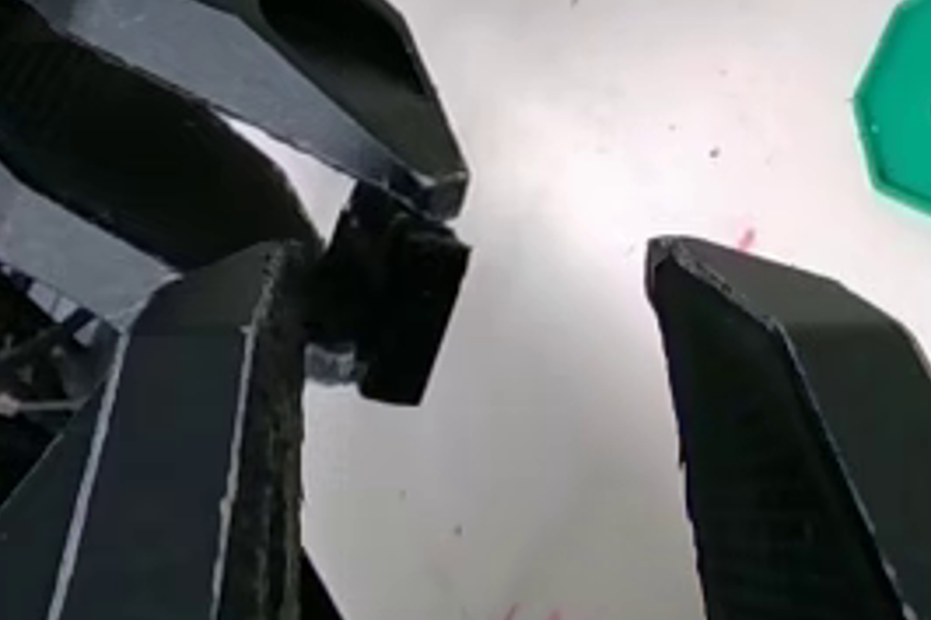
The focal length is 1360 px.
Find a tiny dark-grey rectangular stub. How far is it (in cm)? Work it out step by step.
Location: (407, 317)
Opposite edges: (351, 382), (413, 211)
Size in pixels = √((413 - 351)² + (382 - 211)²) = 182 px
Physical size ≈ 1.5 cm
Depth = focal length · physical size / size in pixels = 1360 · 1.5 / 182 = 11.2 cm
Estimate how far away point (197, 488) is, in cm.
6.6
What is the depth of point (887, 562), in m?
0.062
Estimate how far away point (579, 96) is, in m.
0.310
